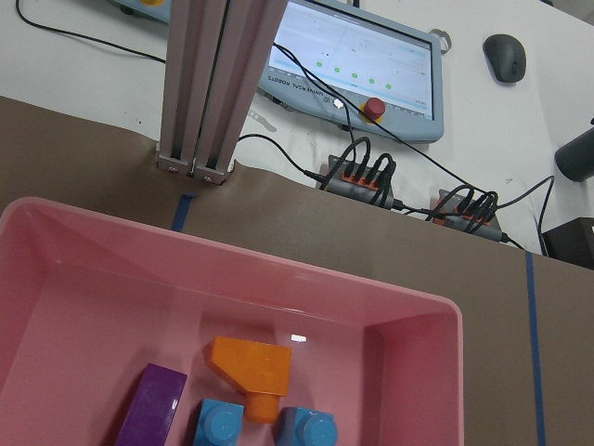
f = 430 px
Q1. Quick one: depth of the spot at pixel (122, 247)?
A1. 31.1cm

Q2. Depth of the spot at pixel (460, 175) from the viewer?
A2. 68.4cm

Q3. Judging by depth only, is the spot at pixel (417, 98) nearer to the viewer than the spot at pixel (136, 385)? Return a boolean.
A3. false

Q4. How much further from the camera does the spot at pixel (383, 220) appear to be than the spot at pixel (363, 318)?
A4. 8.1cm

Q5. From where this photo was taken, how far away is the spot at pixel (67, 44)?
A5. 55.0cm

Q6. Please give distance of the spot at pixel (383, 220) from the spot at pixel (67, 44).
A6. 45.7cm

